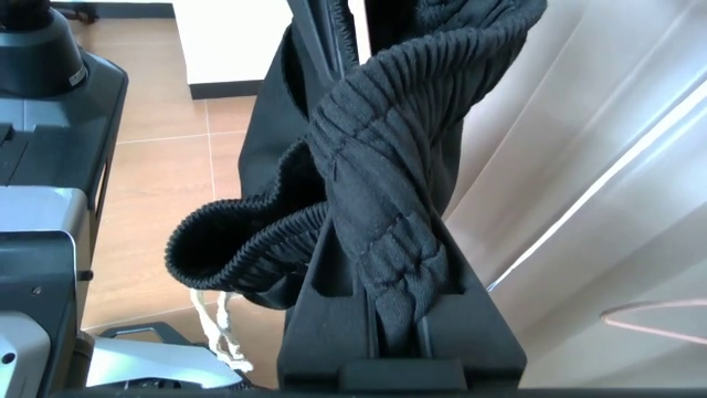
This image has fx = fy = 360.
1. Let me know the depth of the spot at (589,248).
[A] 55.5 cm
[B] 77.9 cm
B
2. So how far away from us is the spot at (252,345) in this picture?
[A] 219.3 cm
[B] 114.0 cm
B
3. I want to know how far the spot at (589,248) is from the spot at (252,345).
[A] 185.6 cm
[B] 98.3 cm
B
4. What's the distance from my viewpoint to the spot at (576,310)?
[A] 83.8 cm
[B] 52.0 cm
A
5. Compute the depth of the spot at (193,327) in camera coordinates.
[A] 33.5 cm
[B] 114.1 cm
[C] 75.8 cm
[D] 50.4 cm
B
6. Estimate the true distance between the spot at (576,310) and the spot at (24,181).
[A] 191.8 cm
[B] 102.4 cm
B
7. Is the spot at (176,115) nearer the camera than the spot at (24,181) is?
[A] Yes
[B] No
B
